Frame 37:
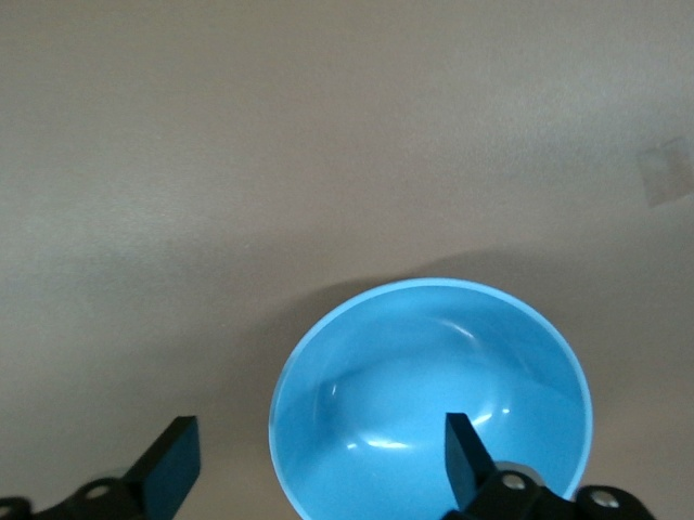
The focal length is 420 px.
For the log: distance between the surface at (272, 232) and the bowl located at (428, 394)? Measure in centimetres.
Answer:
Approximately 11.7 cm.
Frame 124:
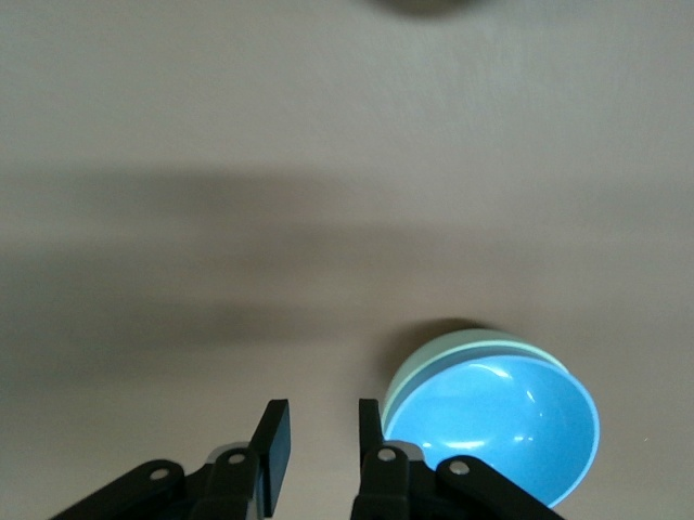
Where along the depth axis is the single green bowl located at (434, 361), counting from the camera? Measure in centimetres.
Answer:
It's 26.0 cm away.
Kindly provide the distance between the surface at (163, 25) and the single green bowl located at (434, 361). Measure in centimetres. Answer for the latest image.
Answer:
About 25.3 cm, straight-line.
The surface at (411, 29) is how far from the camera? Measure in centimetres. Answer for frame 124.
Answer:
Roughly 24.4 cm.
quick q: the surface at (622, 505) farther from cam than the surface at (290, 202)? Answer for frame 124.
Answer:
yes
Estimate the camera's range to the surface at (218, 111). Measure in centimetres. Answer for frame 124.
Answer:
The camera is 25.2 cm from the surface at (218, 111).
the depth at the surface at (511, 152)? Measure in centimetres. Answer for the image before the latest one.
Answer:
It's roughly 20.5 cm from the lens.
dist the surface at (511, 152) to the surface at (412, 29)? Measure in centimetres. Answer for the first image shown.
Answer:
Somewhere around 7.5 cm.
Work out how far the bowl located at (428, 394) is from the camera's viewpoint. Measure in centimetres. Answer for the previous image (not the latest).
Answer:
22.0 cm from the camera.
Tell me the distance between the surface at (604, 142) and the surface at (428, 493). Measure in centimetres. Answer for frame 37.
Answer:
Best guess: 19.5 cm.
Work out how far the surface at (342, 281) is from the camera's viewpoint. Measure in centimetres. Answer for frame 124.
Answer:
Its depth is about 29.2 cm.
